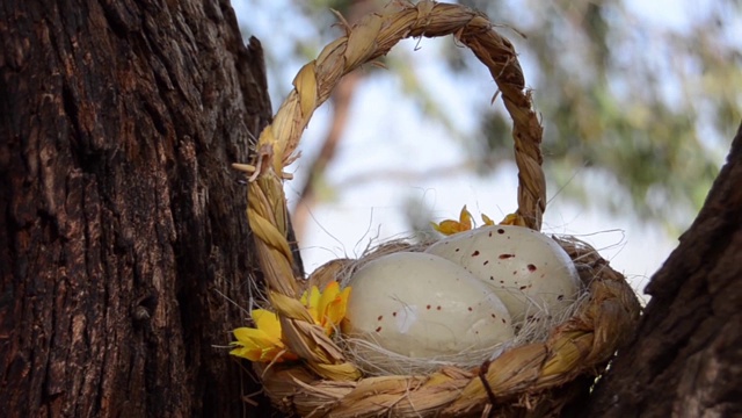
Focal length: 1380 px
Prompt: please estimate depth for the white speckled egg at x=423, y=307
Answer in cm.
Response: 48.9cm or so.

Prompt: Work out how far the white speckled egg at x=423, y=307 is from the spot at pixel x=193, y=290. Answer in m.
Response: Straight line: 0.093m.

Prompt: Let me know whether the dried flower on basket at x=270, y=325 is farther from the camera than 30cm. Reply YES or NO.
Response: YES.

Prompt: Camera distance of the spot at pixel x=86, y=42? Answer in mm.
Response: I'd estimate 488mm.

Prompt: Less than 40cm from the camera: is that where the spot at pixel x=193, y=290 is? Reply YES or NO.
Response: NO.

